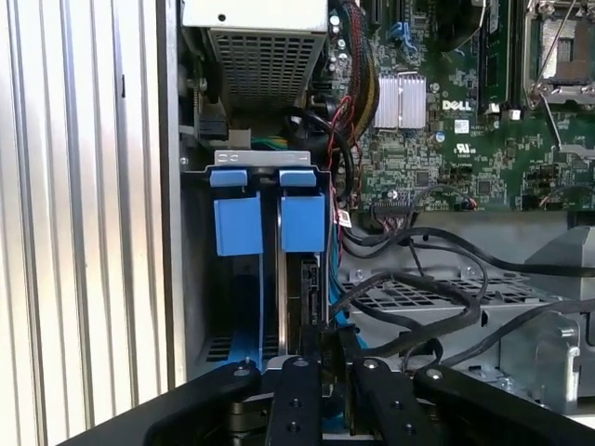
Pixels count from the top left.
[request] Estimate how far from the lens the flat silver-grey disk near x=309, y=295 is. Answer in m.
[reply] 0.180m, roughly.
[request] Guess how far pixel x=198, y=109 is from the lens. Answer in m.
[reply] Close to 0.180m.
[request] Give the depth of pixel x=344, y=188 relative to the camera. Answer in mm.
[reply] Roughly 259mm.
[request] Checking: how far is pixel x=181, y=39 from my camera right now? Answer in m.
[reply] Close to 0.159m.
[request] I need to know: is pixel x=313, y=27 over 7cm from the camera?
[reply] yes
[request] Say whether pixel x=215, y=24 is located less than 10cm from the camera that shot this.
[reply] no
